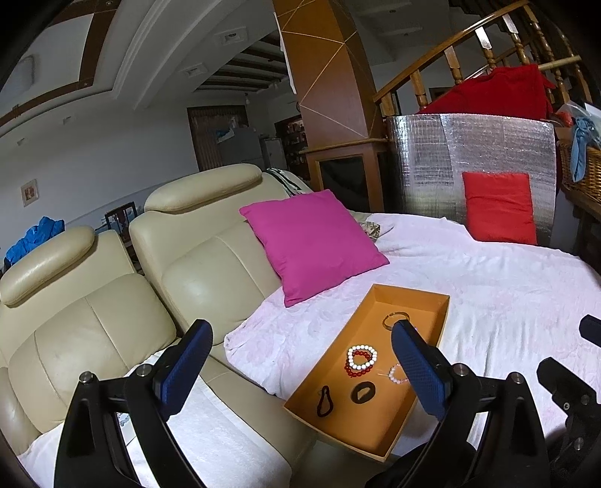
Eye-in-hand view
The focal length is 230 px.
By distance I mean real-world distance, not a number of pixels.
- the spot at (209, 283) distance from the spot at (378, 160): 99.4 cm
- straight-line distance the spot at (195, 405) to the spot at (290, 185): 102.5 cm
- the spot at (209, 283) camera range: 64.2 cm
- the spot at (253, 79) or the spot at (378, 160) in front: The spot at (378, 160)
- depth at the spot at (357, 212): 113.3 cm
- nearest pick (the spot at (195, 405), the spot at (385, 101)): The spot at (195, 405)
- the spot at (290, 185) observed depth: 112.5 cm
